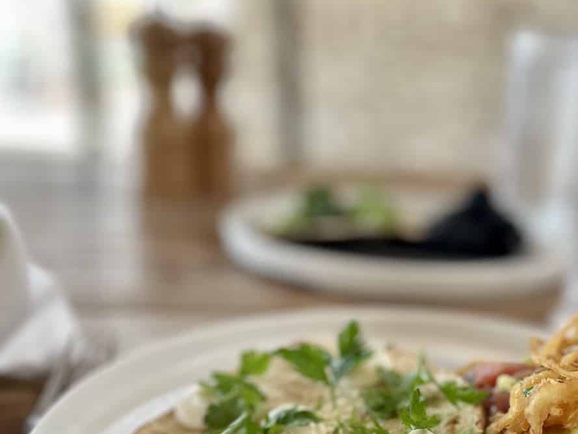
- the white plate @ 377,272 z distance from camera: 75.0 cm
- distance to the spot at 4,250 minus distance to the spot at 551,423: 10.4 cm
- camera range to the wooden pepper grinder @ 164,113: 101.3 cm
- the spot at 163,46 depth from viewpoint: 99.3 cm
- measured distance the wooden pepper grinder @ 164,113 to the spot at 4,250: 44.3 cm
